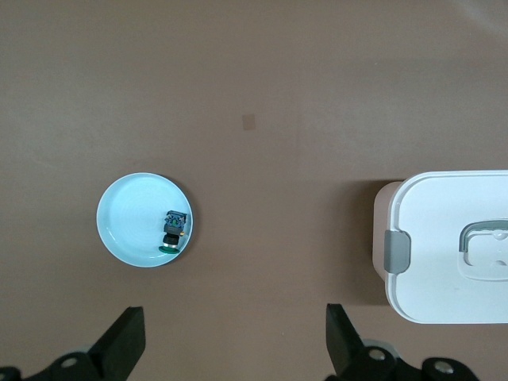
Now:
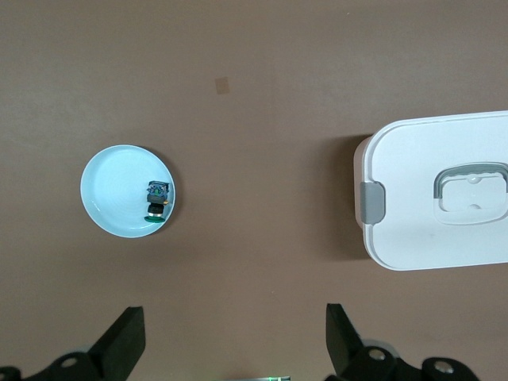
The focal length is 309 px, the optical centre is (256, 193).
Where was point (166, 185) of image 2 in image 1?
[184, 216]
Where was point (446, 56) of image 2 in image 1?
[468, 110]
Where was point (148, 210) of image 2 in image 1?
[163, 240]
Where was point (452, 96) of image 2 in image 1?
[472, 148]
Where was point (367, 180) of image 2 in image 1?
[393, 229]
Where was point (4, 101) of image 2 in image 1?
[31, 122]
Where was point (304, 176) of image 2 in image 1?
[323, 217]
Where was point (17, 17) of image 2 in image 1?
[57, 44]
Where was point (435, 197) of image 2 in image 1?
[460, 250]
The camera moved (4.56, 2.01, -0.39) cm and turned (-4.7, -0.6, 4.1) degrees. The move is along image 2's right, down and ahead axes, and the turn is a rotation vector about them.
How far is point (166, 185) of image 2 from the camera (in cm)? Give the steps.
Match in image 1: (184, 216)
Lens distortion: small
Corrected for the turn = (184, 216) rotated by (4.7, 0.6, -4.1) degrees = (189, 196)
Disparity in x = 189 − 166 = 23 px
Pixels from centre = 189 − 256 = -67 px
Depth = (focal length × move right − pixels from centre × move ahead) / disparity = (309 × 4.56 − (-67) × (-0.39)) / 23 = (1409.04 − 26.13) / 23 = 1382.91 / 23 = 60.1 cm
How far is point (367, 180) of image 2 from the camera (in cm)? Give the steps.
Match in image 1: (393, 229)
Lens distortion: small
Corrected for the turn = (393, 229) rotated by (4.7, 0.6, -4.1) degrees = (398, 194)
Disparity in x = 398 − 367 = 31 px
Pixels from centre = 398 − 256 = 142 px
Depth = (focal length × move right − pixels from centre × move ahead) / disparity = (309 × 4.56 − 142 × (-0.39)) / 31 = (1409.04 − (-55.38)) / 31 = 1464.42 / 31 = 47.2 cm
